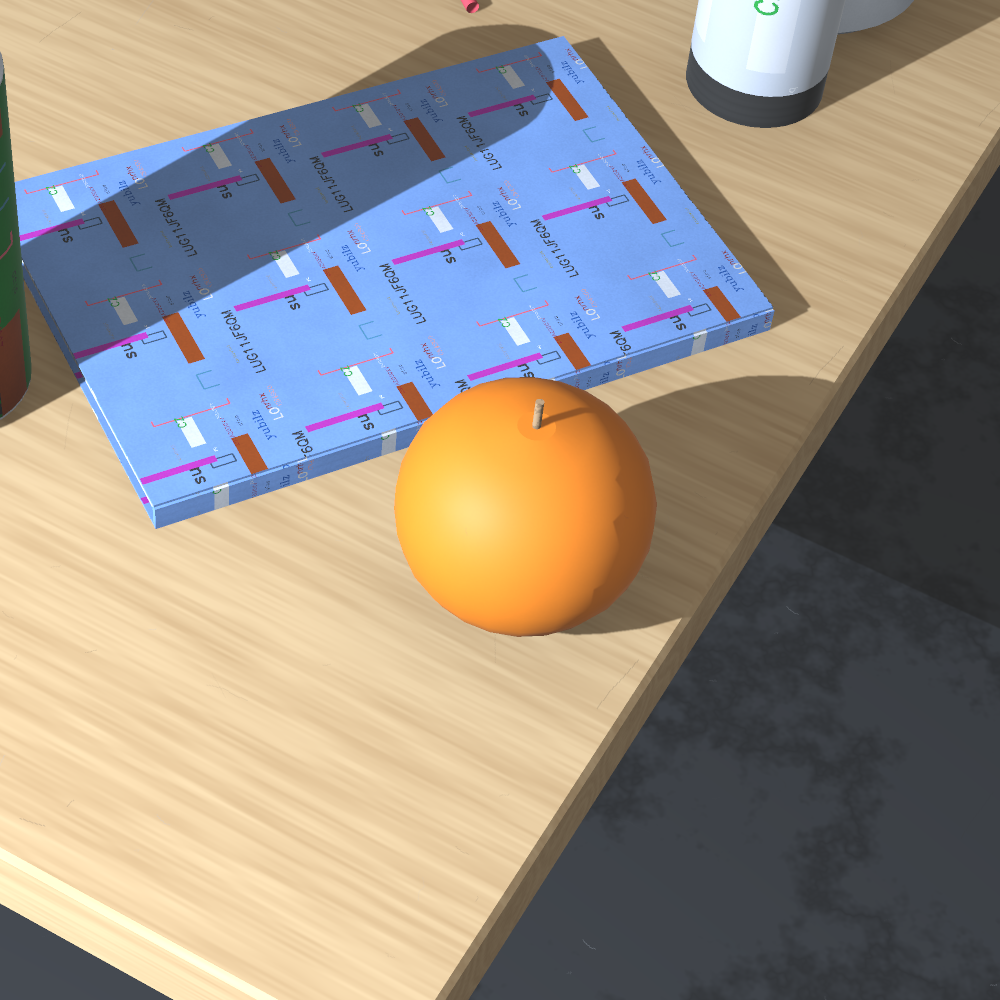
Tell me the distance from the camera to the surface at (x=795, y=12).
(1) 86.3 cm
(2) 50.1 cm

1

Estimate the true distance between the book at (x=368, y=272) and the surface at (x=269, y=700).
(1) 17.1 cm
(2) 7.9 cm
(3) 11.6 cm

1

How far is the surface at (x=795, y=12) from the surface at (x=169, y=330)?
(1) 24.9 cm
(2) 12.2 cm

1

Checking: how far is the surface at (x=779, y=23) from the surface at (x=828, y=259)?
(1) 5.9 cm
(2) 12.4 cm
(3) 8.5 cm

3

